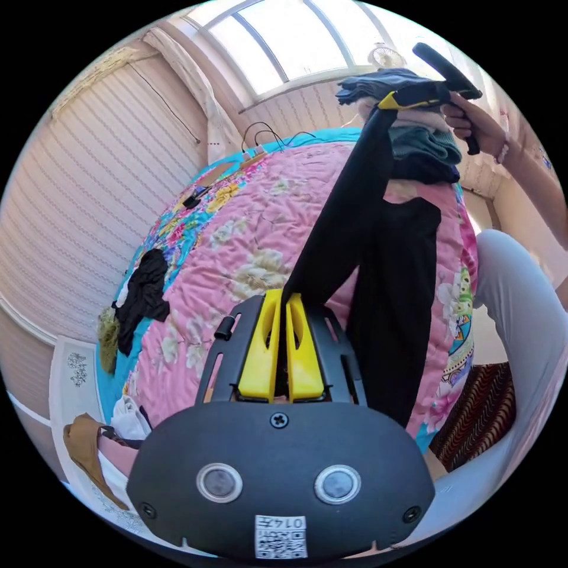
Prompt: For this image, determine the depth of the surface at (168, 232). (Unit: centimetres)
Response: 98.9 centimetres

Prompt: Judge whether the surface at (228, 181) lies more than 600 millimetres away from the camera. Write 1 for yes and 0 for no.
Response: 1

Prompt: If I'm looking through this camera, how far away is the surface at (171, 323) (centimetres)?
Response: 54.6 centimetres

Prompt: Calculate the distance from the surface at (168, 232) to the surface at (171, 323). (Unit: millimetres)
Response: 816 millimetres

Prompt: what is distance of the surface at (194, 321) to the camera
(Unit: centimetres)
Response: 49.4 centimetres

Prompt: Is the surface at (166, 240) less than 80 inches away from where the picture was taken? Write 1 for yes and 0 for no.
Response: 1

